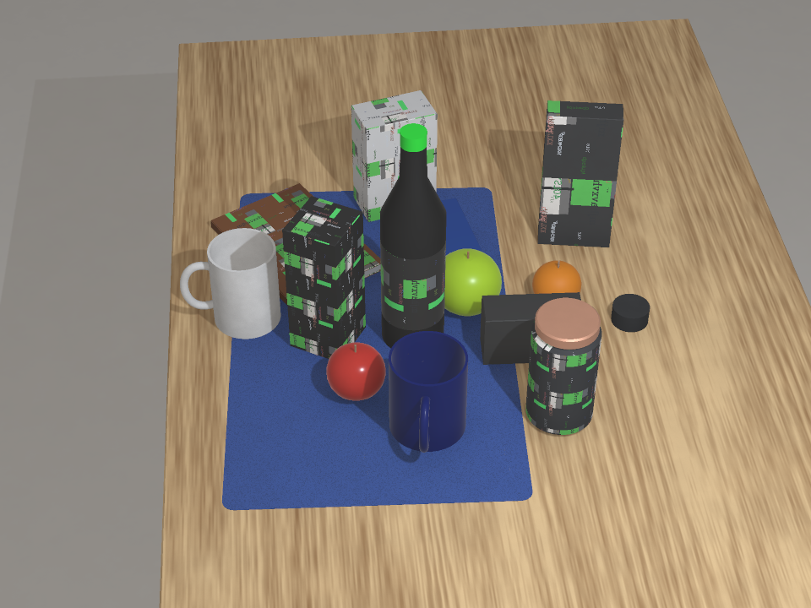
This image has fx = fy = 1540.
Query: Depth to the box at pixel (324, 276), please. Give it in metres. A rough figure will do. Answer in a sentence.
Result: The box at pixel (324, 276) sits 1.8 meters from the camera.
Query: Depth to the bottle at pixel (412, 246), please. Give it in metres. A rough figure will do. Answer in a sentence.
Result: The bottle at pixel (412, 246) sits 1.7 meters from the camera.
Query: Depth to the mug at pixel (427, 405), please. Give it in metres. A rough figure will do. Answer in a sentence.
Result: The mug at pixel (427, 405) sits 1.7 meters from the camera.
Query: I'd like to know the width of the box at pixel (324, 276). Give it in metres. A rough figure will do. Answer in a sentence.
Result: Measured across, the box at pixel (324, 276) comes to 0.1 meters.
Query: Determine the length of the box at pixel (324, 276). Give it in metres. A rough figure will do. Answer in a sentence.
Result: The estimated length of the box at pixel (324, 276) is 0.2 meters.
